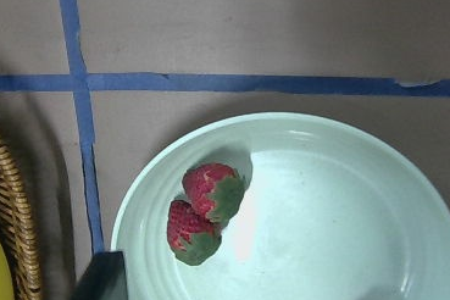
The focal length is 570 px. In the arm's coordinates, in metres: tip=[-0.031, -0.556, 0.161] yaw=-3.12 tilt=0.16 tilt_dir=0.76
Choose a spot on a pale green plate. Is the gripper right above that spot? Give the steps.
Pale green plate: pixel (340, 232)
Spot straight below the gripper: (315, 121)
Error right in the image ≈ 0.014 m
Error up in the image ≈ -0.073 m
Image right, in the arm's axes = (cos(yaw), sin(yaw)) = (cos(-3.12), sin(-3.12)) = (-1.000, -0.022)
Image up, in the arm's axes = (-sin(yaw), cos(yaw)) = (0.022, -1.000)
Move = error right × image right + error up × image up = 0.014 × (-1.000, -0.022) + (-0.073) × (0.022, -1.000) = (-0.016, 0.073) m
Target = tip + move = (-0.031, -0.556) + (-0.016, 0.073) = (-0.047, -0.483) m
Length of the move = √((-0.016)² + 0.073²) = 0.075 m
Lined up (within 0.02 m)? 0.075 ≥ 0.02, so no
